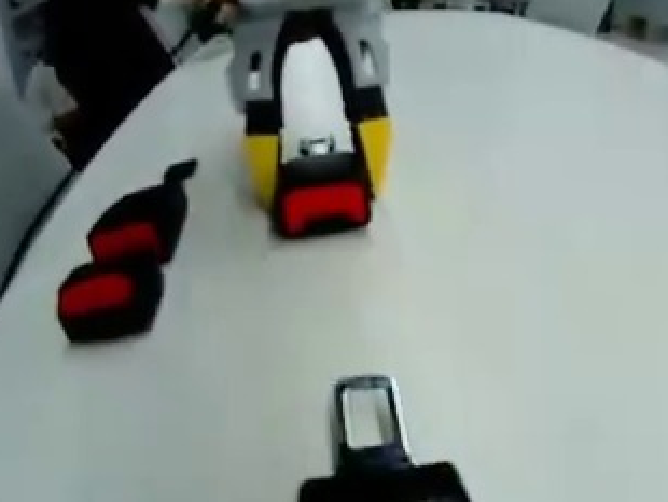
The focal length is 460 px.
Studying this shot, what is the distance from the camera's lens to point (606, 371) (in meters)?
0.155

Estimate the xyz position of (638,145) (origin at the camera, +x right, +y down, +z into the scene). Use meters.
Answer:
(0.289, -0.121, 0.367)

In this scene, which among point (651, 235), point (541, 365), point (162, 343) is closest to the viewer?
point (541, 365)

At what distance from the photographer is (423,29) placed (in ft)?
3.377

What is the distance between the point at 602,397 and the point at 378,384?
88mm

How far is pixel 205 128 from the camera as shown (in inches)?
18.34

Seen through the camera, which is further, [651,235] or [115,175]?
[115,175]

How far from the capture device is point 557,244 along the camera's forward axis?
230 millimetres

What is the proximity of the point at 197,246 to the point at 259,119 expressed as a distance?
0.272 ft

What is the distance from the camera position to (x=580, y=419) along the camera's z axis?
5.46 inches

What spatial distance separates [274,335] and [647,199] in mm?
276

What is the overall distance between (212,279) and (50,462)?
0.122m

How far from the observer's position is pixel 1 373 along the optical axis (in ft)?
0.638

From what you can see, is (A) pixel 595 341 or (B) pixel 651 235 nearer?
(A) pixel 595 341

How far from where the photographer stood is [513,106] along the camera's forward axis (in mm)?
448

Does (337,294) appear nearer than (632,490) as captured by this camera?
No

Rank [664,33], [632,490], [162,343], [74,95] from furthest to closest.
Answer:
[664,33] → [74,95] → [162,343] → [632,490]

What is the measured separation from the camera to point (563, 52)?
0.797 metres

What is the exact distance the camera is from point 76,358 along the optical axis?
0.195m

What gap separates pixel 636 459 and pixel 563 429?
31 mm

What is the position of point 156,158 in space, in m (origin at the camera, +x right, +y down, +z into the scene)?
(-0.171, -0.096, 0.413)

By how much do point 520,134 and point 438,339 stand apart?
10.58 inches

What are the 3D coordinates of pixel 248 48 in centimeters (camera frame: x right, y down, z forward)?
(-5.3, -12.7, 25.9)
